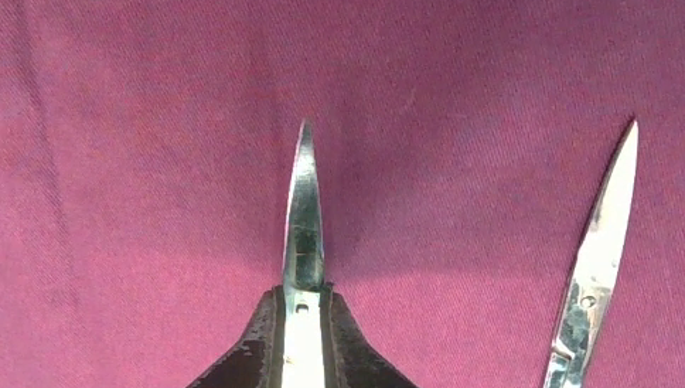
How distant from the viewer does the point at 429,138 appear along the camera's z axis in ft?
0.468

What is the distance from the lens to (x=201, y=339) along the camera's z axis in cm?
17.1

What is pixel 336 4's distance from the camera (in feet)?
0.431

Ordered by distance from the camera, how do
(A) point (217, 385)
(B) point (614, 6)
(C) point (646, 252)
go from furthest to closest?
(C) point (646, 252) > (B) point (614, 6) > (A) point (217, 385)

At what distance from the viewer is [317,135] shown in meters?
0.144

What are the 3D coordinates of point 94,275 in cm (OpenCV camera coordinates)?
(-6.9, 2.2, 16.3)

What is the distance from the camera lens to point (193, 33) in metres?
0.135

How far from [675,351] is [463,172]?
80 mm

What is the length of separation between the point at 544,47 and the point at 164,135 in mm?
87

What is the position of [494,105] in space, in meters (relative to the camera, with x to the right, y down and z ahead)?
(0.033, -0.019, 0.139)

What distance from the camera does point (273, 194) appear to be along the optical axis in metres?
0.151

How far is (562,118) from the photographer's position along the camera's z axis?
0.139 m

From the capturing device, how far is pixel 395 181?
14.8 centimetres

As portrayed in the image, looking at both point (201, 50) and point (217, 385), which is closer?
point (217, 385)

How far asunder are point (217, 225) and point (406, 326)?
58 millimetres

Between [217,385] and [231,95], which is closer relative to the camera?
[217,385]

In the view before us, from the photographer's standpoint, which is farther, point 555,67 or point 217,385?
point 555,67

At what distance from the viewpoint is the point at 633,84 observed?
13.6 centimetres

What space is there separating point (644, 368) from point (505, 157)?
0.076 m

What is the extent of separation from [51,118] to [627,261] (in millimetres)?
145

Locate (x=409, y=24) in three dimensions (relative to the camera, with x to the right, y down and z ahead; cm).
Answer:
(1.4, -3.5, 13.2)

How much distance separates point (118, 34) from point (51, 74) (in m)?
0.020

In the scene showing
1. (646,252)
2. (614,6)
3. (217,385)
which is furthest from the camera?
(646,252)
